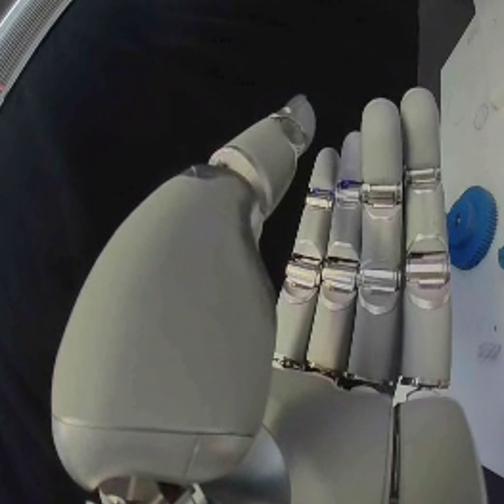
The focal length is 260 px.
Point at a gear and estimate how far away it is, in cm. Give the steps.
Pixel: (472, 219)
Edge pixels: (472, 186), (472, 267)
Apparent size = 267 - 186 = 81 px
Real size: about 5.7 cm
Depth = focal length * real size / apparent size = 260 * 5.7 / 81 = 18.3 cm
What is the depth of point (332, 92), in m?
0.687
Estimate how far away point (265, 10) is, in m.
0.785
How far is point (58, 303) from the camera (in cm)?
57.2
